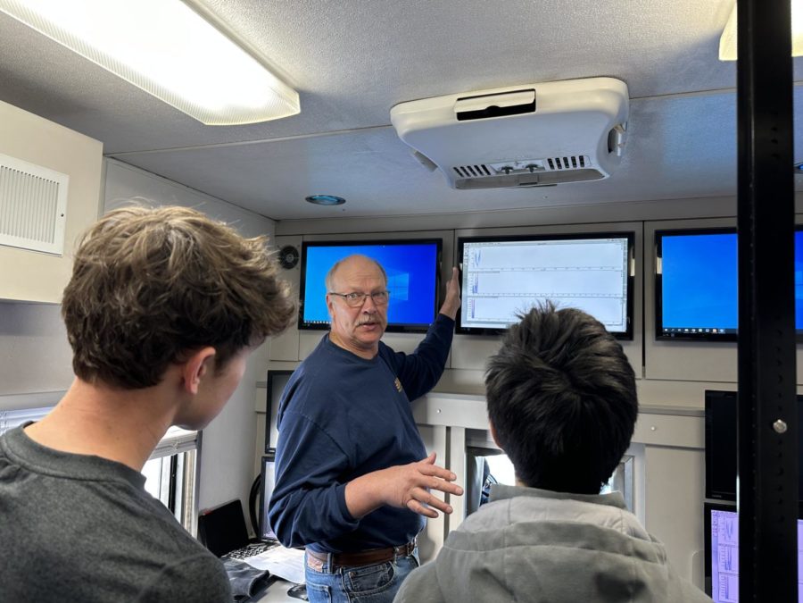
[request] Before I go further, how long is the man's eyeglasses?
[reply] 0.15m
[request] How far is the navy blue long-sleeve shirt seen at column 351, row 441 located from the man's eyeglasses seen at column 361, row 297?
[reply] 0.39m
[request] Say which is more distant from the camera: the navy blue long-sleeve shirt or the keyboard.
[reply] the keyboard
